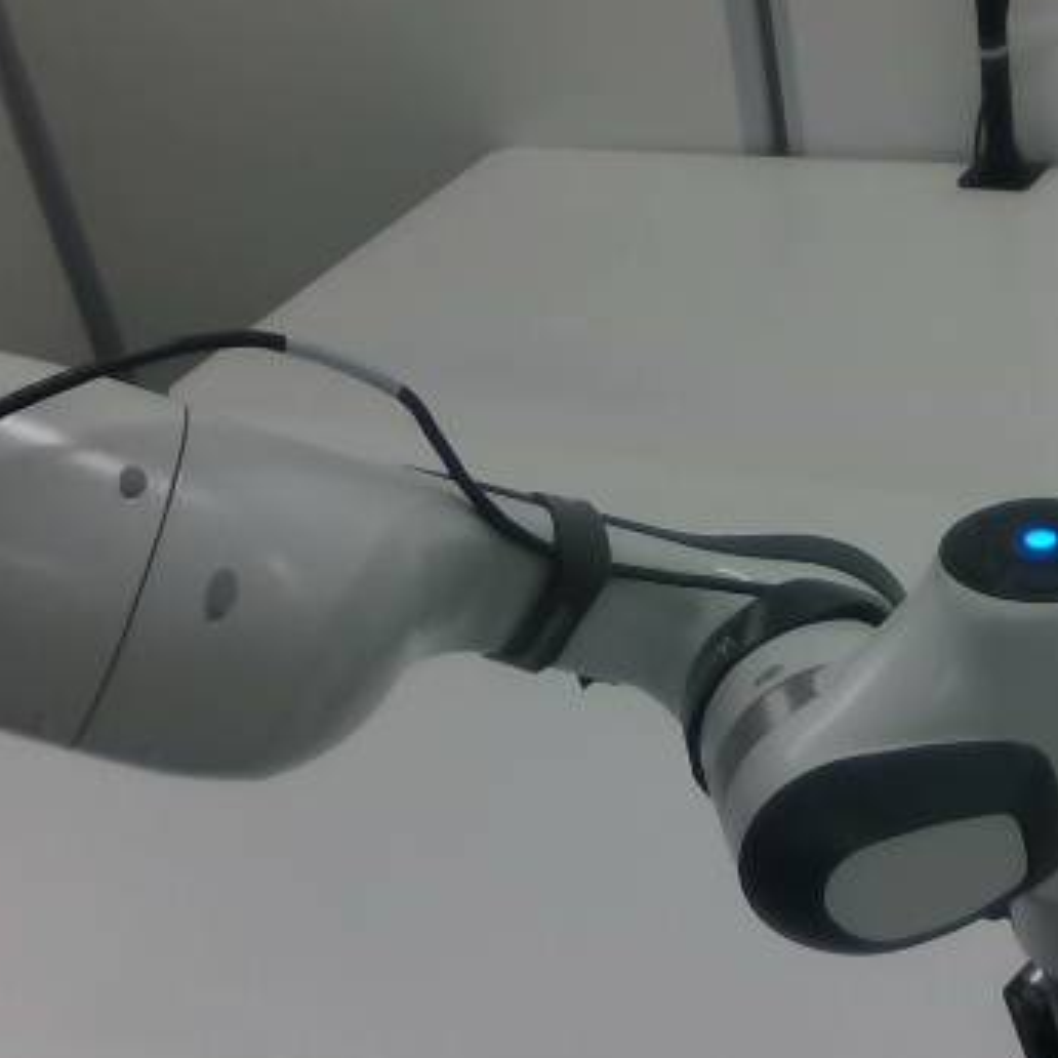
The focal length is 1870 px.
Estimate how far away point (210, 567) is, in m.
0.520
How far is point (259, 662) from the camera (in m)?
0.529
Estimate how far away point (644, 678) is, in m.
0.716
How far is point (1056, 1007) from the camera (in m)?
0.735
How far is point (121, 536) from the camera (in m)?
0.516
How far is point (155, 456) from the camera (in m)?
0.530
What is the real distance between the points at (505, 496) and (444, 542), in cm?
6.1
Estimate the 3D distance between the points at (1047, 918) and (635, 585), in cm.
19.3
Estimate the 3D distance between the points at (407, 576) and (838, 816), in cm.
16.0
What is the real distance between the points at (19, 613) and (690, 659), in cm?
26.5
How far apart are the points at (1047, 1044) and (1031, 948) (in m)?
0.127
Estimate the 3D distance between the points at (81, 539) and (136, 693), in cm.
4.6
